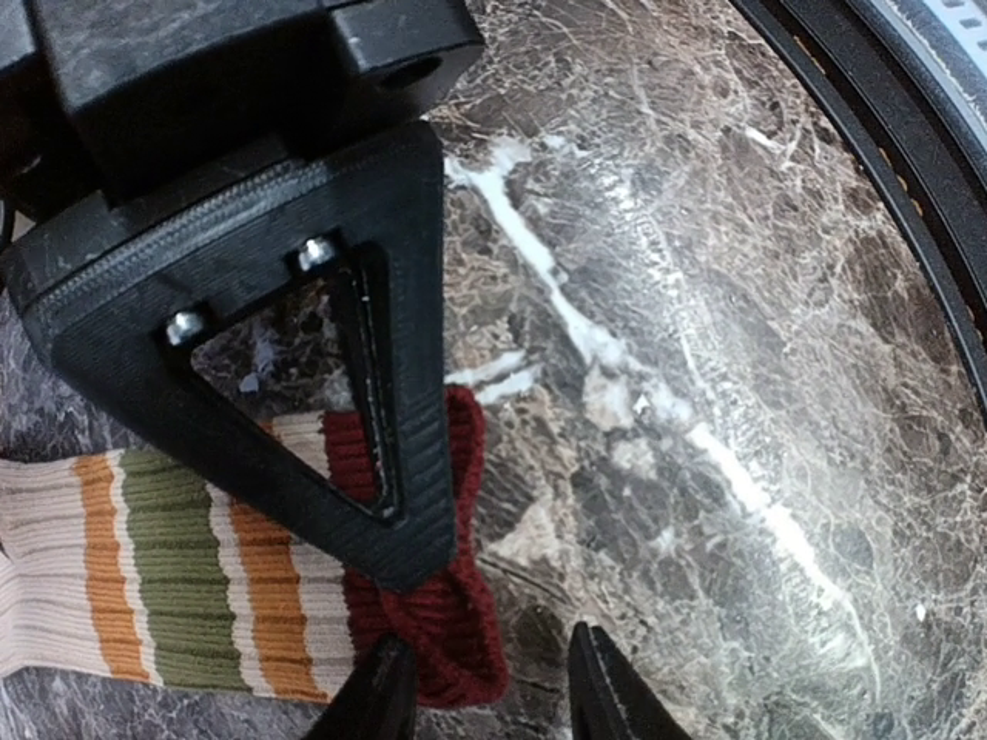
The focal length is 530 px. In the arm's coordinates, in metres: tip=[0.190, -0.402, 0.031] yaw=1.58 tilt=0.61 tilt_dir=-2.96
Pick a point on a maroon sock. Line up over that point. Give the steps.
Maroon sock: at (448, 620)
Going straight down, the gripper lands at: (498, 637)
Offset right in the picture ≈ -0.010 m
Offset up in the picture ≈ 0.004 m
Picture right, in the arm's axes = (cos(yaw), sin(yaw)) = (cos(1.58), sin(1.58)) = (-0.009, 1.000)
Picture up, in the arm's axes = (-sin(yaw), cos(yaw)) = (-1.000, -0.009)
Move = offset right × picture right + offset up × picture up = -0.010 × (-0.009, 1.000) + 0.004 × (-1.000, -0.009) = (-0.004, -0.010) m
New position = tip + move = (0.190, -0.402) + (-0.004, -0.010) = (0.186, -0.412) m
Length of the move = √((-0.004)² + (-0.010)²) = 0.011 m
Lined up to begin with (within 0.02 m)? 0.011 < 0.02, so yes
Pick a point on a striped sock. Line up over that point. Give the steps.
Striped sock: at (142, 577)
Going straight down, the gripper lands at: (498, 637)
Offset right in the picture ≈ -0.096 m
Offset up in the picture ≈ 0.004 m
Picture right, in the arm's axes = (cos(yaw), sin(yaw)) = (cos(1.58), sin(1.58)) = (-0.009, 1.000)
Picture up, in the arm's axes = (-sin(yaw), cos(yaw)) = (-1.000, -0.009)
Move = offset right × picture right + offset up × picture up = -0.096 × (-0.009, 1.000) + 0.004 × (-1.000, -0.009) = (-0.003, -0.096) m
New position = tip + move = (0.190, -0.402) + (-0.003, -0.096) = (0.187, -0.498) m
Length of the move = √((-0.003)² + (-0.096)²) = 0.096 m
Lined up to begin with (within 0.02 m)? 0.096 ≥ 0.02, so no
